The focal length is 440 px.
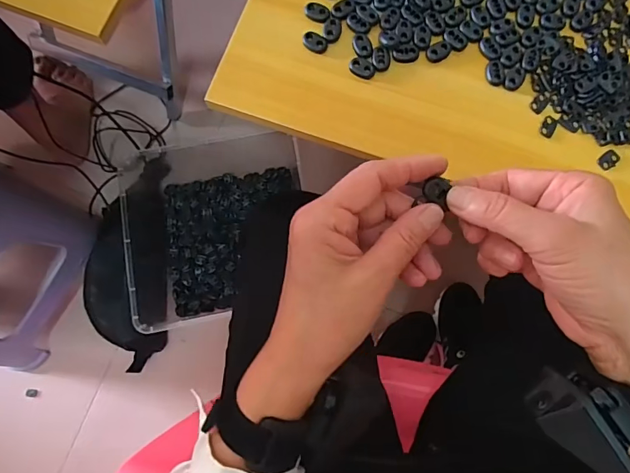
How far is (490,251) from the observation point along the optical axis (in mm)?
251

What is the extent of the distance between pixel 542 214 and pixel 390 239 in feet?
0.25

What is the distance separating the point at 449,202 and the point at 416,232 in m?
0.03

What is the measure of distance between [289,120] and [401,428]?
0.35 meters

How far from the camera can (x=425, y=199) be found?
0.25 m

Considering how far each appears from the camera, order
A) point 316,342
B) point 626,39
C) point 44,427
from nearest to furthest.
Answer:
point 316,342, point 626,39, point 44,427

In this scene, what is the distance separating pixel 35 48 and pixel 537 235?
37.06 inches

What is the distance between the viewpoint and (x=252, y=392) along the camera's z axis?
0.789 ft

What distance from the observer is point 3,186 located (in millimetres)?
616

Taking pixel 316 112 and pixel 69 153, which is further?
pixel 69 153

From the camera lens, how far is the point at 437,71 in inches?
14.22

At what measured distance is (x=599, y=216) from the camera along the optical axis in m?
0.21

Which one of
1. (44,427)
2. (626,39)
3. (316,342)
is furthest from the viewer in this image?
(44,427)

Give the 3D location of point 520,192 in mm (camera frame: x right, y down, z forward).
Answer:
(119, -25, 245)

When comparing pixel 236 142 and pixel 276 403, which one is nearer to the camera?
pixel 276 403

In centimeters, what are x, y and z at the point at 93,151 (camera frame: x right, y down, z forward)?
(-42.4, -16.3, 86.9)

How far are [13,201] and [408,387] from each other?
0.58 meters

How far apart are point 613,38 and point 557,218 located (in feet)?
0.85

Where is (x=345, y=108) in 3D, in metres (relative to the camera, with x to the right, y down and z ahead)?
(0.025, -0.106, 0.361)

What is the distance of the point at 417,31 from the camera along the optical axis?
363 millimetres

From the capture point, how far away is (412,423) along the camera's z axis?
0.49 metres

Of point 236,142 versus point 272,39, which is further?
point 236,142

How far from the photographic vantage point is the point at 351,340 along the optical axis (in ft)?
0.76
